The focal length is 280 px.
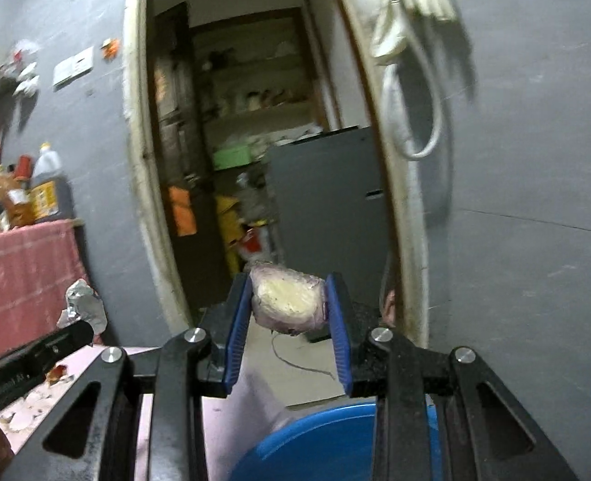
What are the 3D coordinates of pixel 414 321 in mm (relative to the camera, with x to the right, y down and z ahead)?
(382, 268, 826)

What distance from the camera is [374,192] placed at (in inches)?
43.76

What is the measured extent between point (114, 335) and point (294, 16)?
7.588ft

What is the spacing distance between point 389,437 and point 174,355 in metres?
0.059

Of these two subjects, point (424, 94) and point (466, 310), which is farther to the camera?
point (466, 310)

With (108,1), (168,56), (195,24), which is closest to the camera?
(108,1)

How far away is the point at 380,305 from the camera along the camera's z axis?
1176 millimetres

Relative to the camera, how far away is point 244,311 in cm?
10.0

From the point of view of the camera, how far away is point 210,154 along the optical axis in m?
1.777

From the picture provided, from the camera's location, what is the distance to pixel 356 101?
4.412 feet

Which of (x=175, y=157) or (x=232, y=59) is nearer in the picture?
(x=175, y=157)

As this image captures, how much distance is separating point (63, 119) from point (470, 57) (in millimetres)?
1138

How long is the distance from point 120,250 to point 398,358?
2.674 feet

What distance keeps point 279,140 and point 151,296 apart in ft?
4.878

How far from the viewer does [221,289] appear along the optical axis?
5.147 ft

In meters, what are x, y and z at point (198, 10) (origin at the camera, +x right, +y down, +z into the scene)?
(-0.692, -1.631, 1.429)

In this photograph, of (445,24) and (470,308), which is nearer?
(445,24)

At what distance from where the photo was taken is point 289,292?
11.0 centimetres

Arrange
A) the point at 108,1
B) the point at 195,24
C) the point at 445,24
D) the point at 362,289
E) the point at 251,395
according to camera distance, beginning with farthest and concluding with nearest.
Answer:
the point at 195,24, the point at 362,289, the point at 108,1, the point at 445,24, the point at 251,395

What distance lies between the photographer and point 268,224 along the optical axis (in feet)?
5.650

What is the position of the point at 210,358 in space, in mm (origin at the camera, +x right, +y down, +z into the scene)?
(-25, 35, 75)

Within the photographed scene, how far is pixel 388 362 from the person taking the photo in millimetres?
67

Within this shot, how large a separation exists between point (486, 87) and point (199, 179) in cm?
139.7
